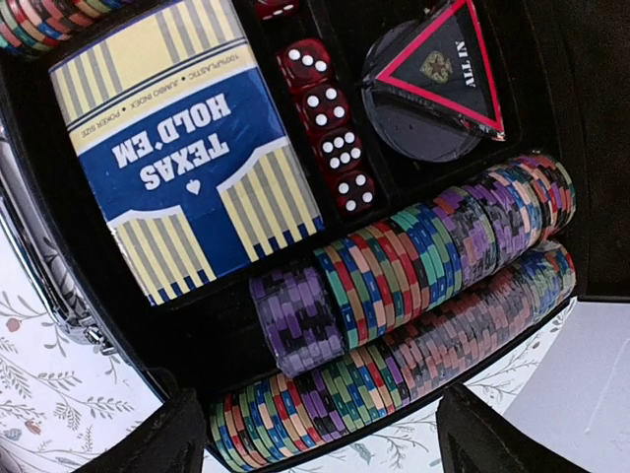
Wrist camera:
From the camera's viewpoint, the closer of the point at (533,293) and the point at (165,43) is the point at (165,43).
Along the camera's viewing axis, the point at (583,114) is 11.3 cm out.
The z-distance from the camera to the point at (411,100) is 11.1 cm.
From the lens, the point at (263,343) is about 13.4 cm away.
